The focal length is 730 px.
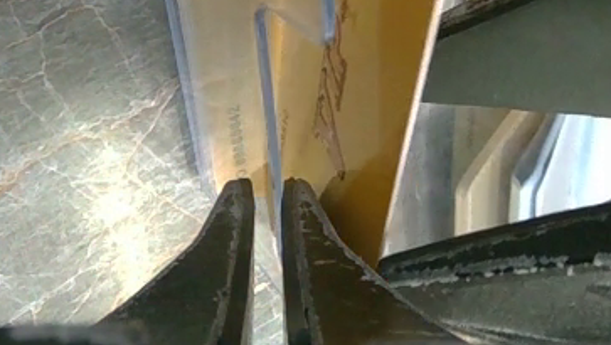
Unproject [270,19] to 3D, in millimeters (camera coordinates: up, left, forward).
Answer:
(35, 8, 164)

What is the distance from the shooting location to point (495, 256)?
10.9 cm

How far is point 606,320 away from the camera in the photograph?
11.4 cm

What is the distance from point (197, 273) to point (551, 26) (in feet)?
0.270

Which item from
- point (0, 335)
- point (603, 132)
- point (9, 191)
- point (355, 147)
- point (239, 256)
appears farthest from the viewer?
point (603, 132)

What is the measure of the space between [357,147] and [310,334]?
0.184ft

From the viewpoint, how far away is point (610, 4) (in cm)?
13.1

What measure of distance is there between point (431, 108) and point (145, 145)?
0.305 ft

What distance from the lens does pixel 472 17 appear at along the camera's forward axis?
136 mm

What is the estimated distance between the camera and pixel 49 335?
0.034 metres

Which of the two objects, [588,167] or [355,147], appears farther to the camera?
[588,167]

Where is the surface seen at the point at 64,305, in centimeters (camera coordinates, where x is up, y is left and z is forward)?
(-3.3, 6.1, 18.6)

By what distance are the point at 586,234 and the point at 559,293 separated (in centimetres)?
1.2

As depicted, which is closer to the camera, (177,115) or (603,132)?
(177,115)

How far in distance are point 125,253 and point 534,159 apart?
0.123 meters

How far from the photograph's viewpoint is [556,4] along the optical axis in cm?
13.1

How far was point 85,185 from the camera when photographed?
167 millimetres

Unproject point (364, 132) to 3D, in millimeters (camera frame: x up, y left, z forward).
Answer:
(7, -10, 125)

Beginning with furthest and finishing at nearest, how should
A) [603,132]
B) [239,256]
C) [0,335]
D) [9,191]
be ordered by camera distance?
[603,132] → [9,191] → [239,256] → [0,335]

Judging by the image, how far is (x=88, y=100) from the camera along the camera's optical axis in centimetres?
15.3

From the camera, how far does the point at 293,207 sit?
12.9cm

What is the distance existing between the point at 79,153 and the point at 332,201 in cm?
6.0
